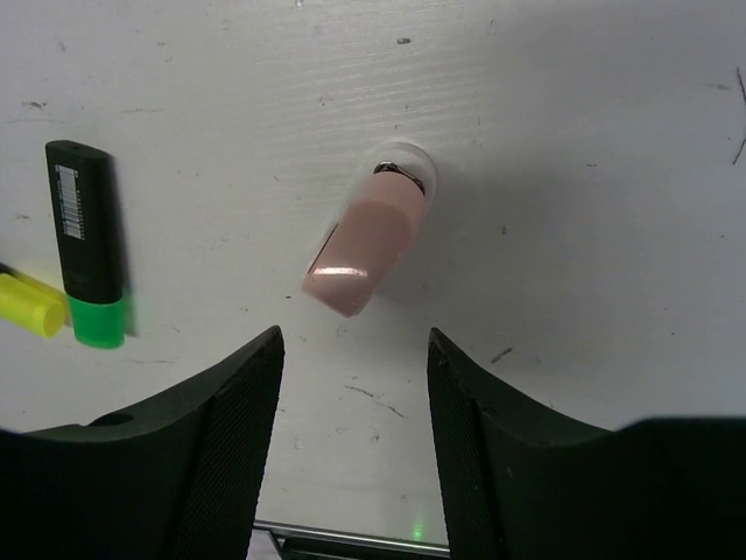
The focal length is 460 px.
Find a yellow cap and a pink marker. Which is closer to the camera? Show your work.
Yellow cap: pixel (29, 308), depth: about 23.3 cm
Pink marker: pixel (377, 228), depth: about 13.6 cm
Depths: 13.6 < 23.3
Closer to the camera: pink marker
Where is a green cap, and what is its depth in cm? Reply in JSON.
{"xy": [97, 321], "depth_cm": 22.5}
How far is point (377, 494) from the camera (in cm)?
28.6
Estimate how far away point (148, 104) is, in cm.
17.2
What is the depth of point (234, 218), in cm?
19.3
